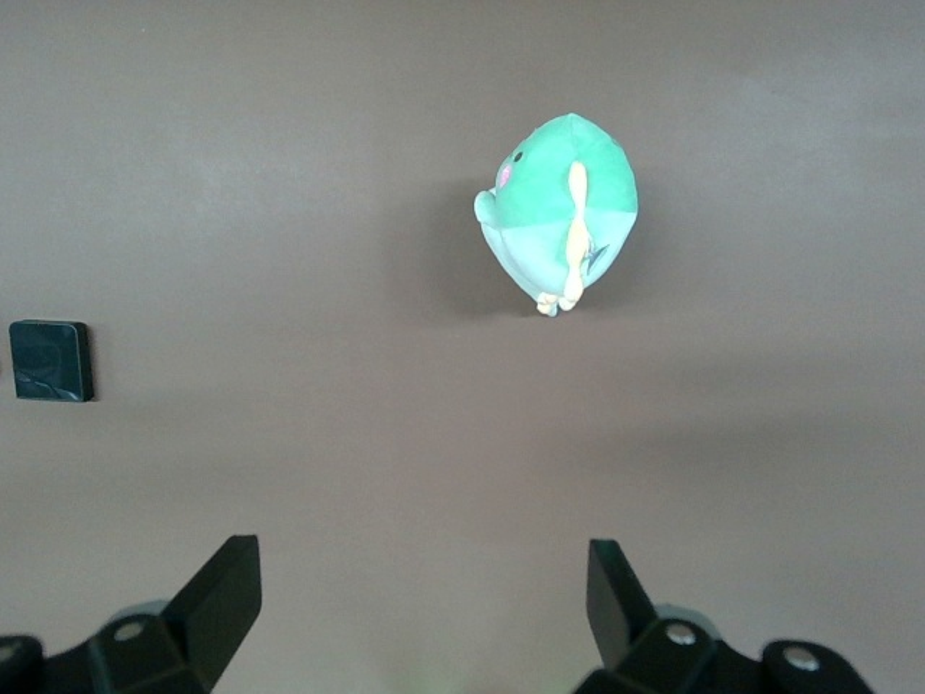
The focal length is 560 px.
Query: whats the distance to the plush from the gripper fingers
(A) 44.4 centimeters (B) 27.9 centimeters
Result: (B)
